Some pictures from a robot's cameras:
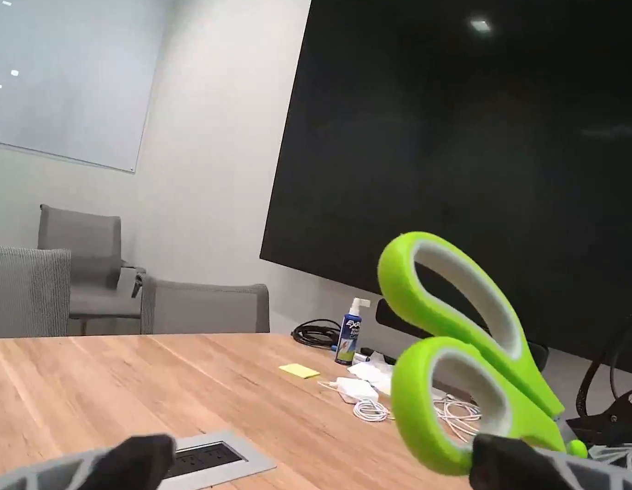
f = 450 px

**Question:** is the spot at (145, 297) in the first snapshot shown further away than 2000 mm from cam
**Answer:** nope

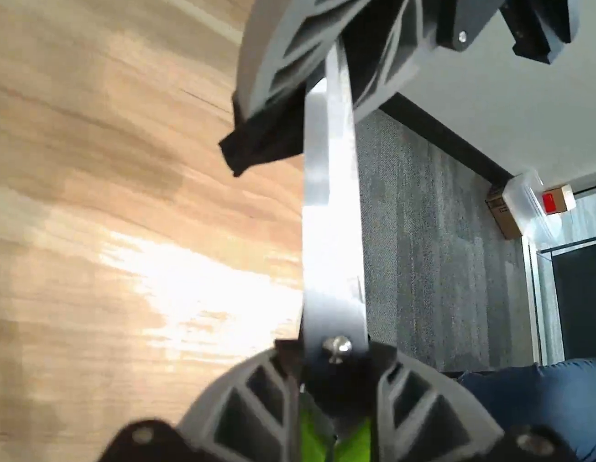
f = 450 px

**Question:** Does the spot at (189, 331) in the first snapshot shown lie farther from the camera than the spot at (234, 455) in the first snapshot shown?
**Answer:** yep

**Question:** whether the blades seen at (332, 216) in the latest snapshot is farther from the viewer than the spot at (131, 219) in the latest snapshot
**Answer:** nope

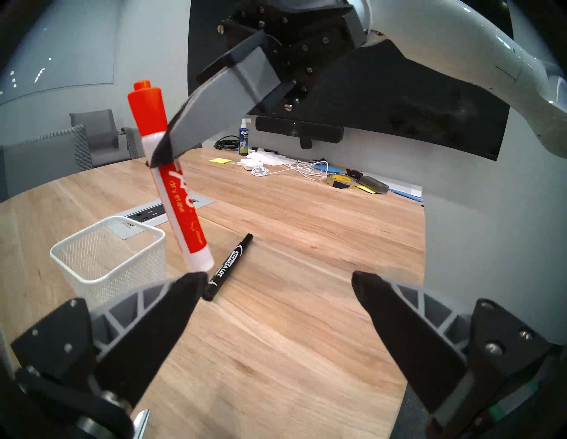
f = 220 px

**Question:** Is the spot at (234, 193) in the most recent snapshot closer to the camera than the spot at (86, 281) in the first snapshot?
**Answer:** yep

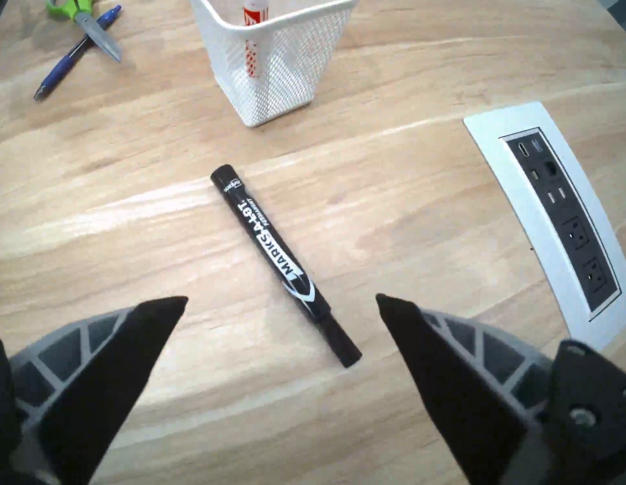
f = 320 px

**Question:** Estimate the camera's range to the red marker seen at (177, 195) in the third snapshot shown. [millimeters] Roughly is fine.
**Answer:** 121

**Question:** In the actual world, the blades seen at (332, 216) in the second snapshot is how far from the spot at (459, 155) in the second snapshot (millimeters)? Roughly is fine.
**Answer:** 1922

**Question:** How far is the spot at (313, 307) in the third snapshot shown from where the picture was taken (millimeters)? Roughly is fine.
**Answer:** 295

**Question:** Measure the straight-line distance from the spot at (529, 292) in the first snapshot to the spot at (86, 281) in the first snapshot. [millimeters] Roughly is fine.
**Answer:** 2247

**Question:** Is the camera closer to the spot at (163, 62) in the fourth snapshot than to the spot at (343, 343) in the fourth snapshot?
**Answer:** nope

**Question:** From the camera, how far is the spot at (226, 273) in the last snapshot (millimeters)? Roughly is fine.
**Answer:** 222

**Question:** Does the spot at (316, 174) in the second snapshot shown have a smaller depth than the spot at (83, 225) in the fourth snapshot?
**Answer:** yep

